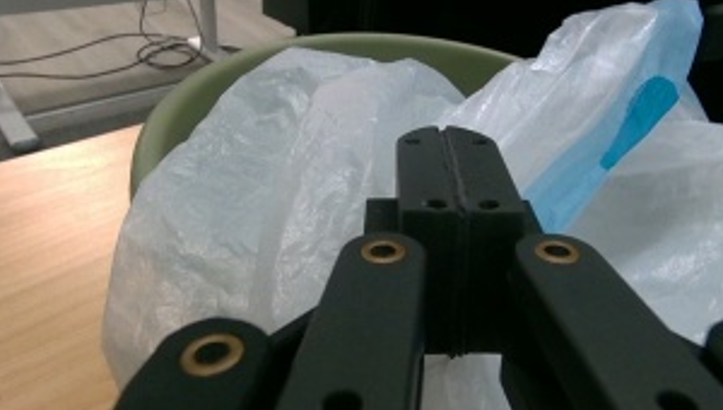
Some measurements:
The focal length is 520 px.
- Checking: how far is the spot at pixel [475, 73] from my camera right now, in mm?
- 285 millimetres, roughly.
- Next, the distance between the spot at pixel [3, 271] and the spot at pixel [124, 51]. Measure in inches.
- About 77 inches apart.
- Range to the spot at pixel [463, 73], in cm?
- Somewhere near 28 centimetres.
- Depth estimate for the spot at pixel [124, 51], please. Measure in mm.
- Close to 2103 millimetres.
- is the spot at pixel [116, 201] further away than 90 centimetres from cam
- No.
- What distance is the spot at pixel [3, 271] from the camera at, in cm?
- Its depth is about 39 centimetres.
